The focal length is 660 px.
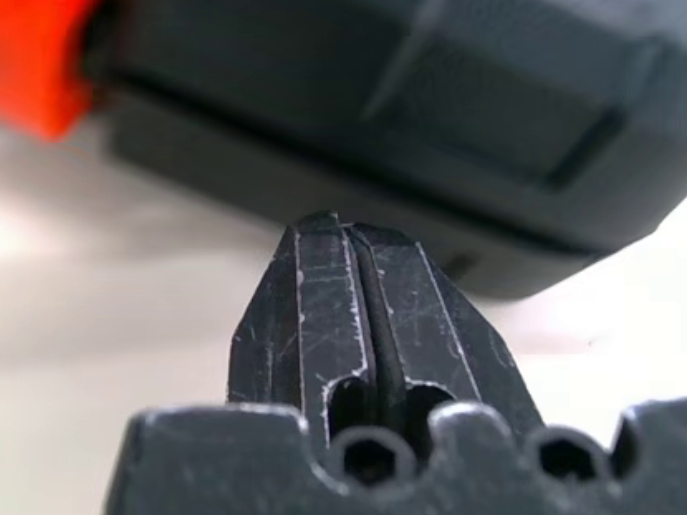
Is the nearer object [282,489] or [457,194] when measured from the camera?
[282,489]

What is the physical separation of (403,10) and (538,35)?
0.055 feet

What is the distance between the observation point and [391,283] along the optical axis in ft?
0.238

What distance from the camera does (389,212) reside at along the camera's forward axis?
97mm

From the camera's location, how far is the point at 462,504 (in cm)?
4.8

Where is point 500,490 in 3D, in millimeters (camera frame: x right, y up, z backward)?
(11, -17, -49)

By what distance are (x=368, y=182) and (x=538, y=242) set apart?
0.029 m

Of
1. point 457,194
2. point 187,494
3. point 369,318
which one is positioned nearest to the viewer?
point 187,494

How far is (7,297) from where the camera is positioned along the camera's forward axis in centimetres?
9.8

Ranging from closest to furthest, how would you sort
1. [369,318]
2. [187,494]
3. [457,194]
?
[187,494]
[369,318]
[457,194]

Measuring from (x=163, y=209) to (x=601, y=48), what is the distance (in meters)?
0.073

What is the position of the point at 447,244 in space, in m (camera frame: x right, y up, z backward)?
(0.016, 0.002, -0.103)

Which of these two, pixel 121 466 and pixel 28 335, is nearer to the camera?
pixel 121 466

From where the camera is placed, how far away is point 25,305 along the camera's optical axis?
0.098 metres

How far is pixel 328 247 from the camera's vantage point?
0.077m

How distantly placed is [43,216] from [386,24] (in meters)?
0.066

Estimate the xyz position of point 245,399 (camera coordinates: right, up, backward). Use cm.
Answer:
(-0.9, -1.3, -6.2)

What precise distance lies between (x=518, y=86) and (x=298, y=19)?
0.027 metres

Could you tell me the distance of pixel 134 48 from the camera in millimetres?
83

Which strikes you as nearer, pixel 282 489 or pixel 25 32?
pixel 282 489

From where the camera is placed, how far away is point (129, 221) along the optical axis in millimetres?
110

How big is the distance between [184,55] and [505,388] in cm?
5.5

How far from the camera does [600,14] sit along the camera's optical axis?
79 millimetres
